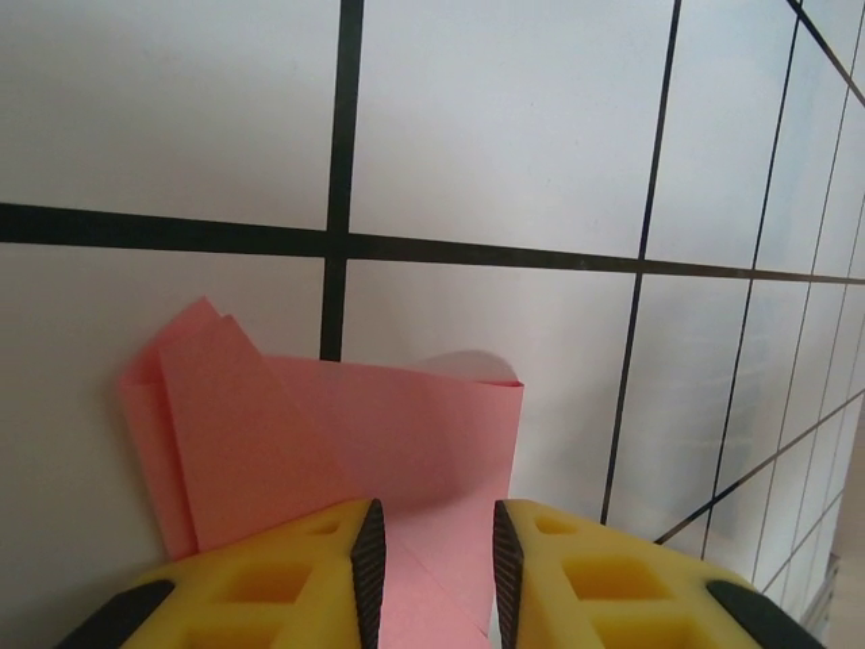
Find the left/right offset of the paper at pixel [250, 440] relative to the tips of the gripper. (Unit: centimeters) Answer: 2.7cm to the left
